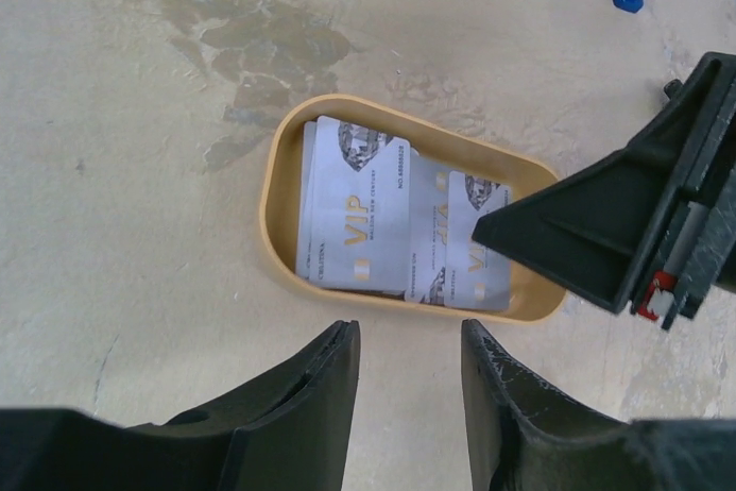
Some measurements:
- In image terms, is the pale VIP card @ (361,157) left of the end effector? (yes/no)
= yes
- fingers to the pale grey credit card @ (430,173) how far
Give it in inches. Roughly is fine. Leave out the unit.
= 6
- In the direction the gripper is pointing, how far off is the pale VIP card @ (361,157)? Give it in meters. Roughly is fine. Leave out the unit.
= 0.12
